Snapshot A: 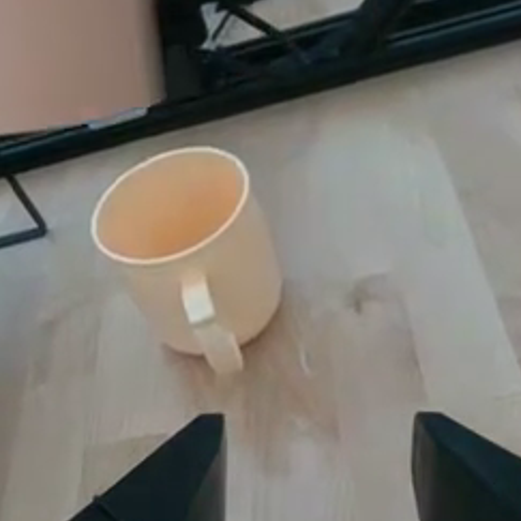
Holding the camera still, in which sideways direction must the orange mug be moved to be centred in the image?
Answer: right
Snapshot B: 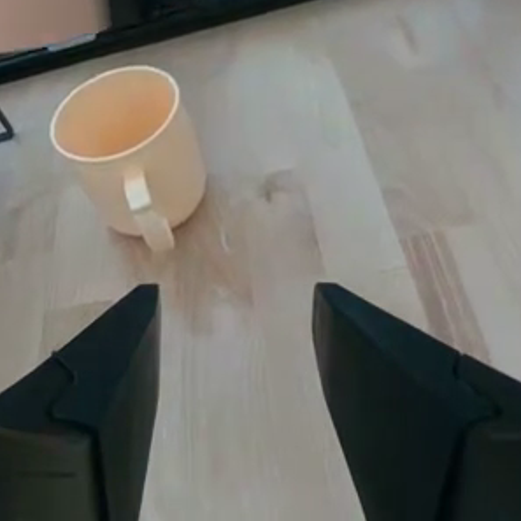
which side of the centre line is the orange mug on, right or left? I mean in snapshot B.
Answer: left
